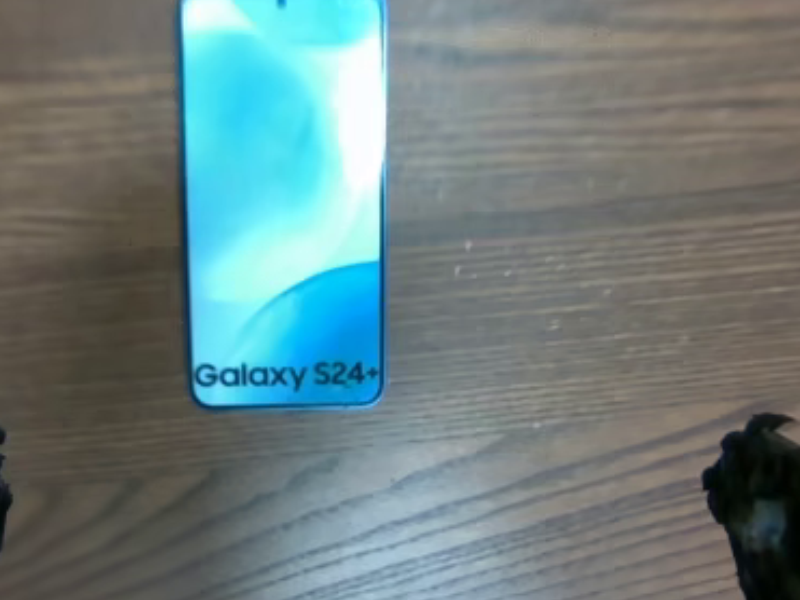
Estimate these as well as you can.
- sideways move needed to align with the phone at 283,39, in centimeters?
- Left: 2.0 centimeters
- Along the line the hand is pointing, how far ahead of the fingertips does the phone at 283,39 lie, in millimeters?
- 188 millimeters
